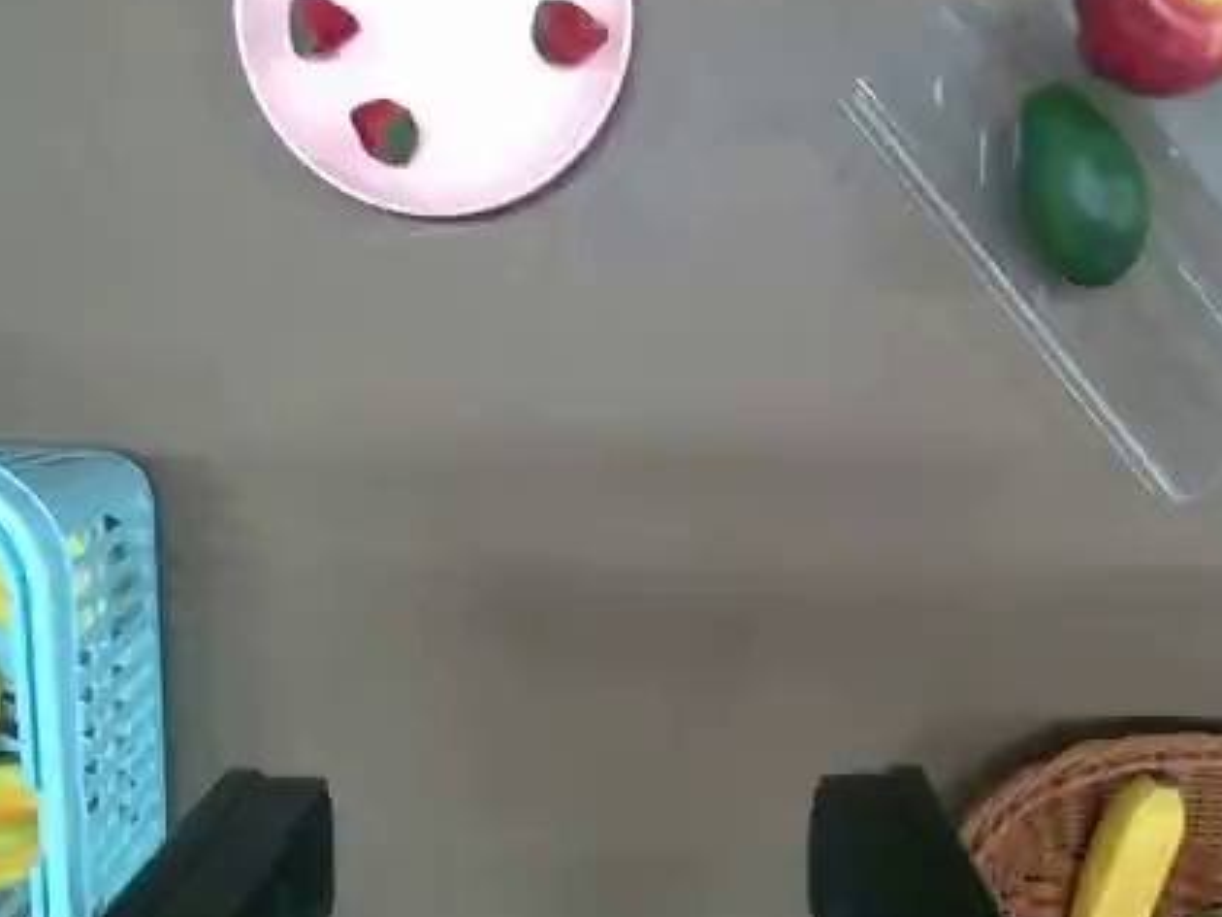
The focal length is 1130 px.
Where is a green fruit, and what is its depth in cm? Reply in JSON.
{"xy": [1080, 176], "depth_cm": 51.6}
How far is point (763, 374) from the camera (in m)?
0.615
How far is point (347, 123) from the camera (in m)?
0.583
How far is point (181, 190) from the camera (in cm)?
59.4
